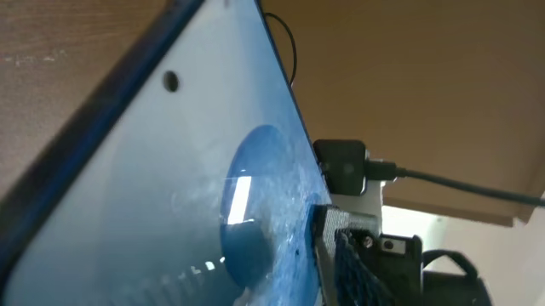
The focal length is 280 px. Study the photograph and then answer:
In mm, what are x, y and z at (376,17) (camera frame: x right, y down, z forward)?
(263, -347, 697)

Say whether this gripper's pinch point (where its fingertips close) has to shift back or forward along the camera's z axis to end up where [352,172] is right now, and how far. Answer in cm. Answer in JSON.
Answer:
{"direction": "forward", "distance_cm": 11.6}

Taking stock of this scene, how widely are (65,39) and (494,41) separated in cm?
82.4

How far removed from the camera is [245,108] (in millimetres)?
70

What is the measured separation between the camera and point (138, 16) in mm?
353

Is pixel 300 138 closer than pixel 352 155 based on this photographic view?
Yes

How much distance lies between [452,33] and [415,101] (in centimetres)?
18.0

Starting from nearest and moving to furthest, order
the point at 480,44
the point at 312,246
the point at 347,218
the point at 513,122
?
1. the point at 312,246
2. the point at 347,218
3. the point at 480,44
4. the point at 513,122

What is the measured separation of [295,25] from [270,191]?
30.94 inches

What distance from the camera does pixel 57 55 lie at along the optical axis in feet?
0.858

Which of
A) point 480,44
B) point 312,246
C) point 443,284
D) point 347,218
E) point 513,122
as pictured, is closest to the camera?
point 312,246

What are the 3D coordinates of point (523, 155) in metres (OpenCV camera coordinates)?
(0.663, 0.004, 0.724)

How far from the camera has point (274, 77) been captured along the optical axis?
0.081 meters

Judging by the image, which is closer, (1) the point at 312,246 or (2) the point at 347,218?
(1) the point at 312,246

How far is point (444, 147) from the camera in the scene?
783 millimetres

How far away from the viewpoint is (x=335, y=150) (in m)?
0.217

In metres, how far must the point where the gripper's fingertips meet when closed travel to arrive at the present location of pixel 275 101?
0.051

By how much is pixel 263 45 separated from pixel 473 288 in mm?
242

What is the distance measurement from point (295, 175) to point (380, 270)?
11.9 centimetres

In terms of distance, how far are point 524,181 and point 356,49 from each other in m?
0.589

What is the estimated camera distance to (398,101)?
2.522 ft

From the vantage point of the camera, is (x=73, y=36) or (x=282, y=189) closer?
(x=282, y=189)

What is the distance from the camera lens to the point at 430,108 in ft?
2.458

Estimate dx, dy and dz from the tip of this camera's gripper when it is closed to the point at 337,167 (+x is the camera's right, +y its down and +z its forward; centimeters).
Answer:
(5.1, -2.3, 12.0)

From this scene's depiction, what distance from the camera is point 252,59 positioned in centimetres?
7.0

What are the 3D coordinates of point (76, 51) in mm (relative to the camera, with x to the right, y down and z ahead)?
(-201, -105, 279)

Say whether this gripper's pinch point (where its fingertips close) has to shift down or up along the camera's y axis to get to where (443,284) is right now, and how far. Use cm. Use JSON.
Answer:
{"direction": "down", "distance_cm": 6.8}
